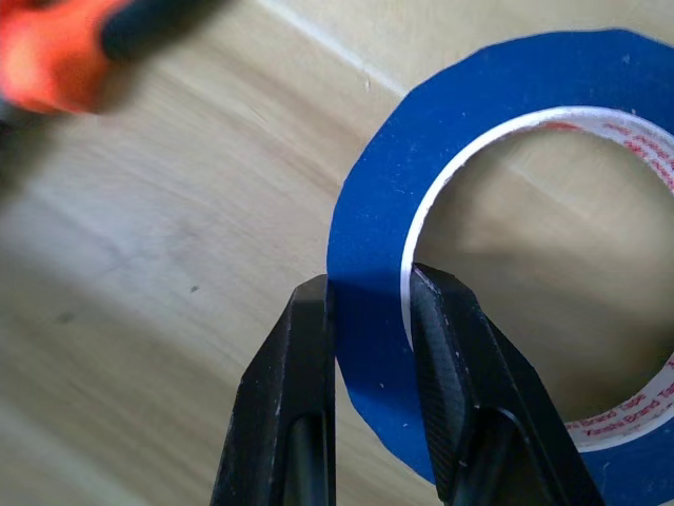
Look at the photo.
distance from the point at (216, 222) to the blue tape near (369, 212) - 0.048 metres
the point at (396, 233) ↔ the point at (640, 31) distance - 0.084 metres
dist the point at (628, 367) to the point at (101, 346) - 0.152 metres
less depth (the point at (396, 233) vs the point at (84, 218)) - the point at (396, 233)
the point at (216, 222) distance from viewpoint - 0.120 metres
